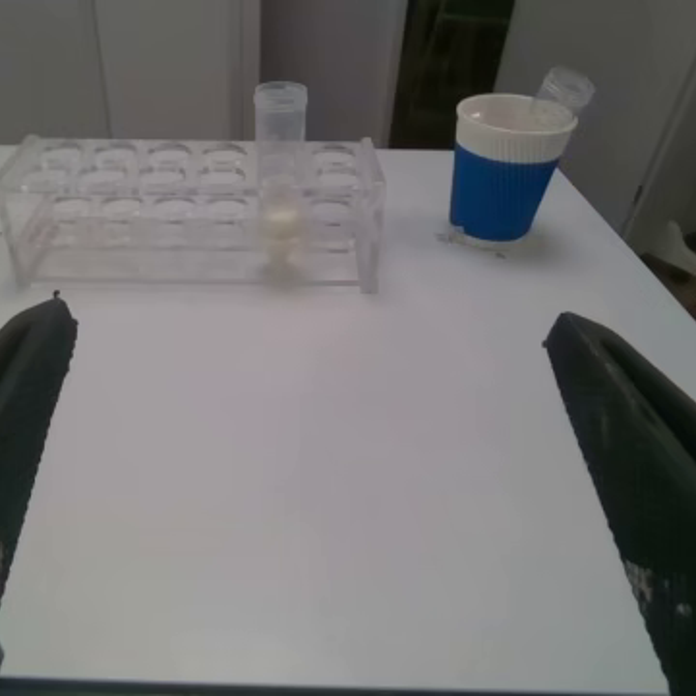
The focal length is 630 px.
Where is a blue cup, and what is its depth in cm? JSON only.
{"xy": [515, 134], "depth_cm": 39.5}
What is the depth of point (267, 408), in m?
0.330
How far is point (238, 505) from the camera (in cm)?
28.3
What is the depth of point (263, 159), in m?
0.379
